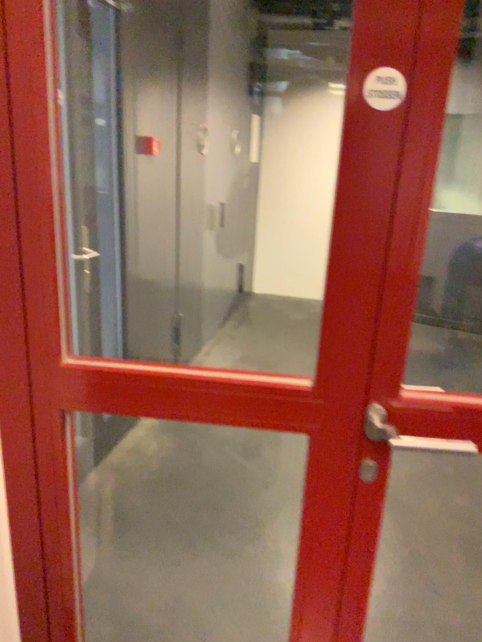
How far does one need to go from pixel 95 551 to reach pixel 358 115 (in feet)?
6.18

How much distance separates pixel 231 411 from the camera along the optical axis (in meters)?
1.00

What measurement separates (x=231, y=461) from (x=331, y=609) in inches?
63.8

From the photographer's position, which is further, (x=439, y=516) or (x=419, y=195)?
(x=439, y=516)

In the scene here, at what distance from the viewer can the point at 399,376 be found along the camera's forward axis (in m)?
0.91

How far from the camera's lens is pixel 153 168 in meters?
2.76

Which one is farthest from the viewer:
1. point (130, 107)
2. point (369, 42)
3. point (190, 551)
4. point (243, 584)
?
point (130, 107)

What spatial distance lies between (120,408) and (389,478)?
1999 mm

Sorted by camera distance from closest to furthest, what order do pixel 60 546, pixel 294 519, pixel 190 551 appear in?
1. pixel 60 546
2. pixel 190 551
3. pixel 294 519

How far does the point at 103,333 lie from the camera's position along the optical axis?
2.71 metres

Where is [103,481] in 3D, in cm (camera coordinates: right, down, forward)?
(-63, 77, 243)

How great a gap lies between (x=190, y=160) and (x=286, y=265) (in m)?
1.66

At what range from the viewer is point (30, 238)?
934mm

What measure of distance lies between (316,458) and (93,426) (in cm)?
162

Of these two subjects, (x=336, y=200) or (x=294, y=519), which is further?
(x=294, y=519)

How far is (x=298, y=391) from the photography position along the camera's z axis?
38.5 inches

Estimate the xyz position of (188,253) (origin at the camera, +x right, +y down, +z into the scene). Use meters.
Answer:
(-0.35, -0.41, 3.58)

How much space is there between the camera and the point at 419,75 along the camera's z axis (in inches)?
30.4

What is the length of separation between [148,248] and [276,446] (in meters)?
1.27

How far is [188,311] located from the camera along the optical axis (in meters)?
3.73

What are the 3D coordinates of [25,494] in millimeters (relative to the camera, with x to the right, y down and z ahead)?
(-446, 374, 1105)

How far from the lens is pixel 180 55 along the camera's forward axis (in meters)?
3.16
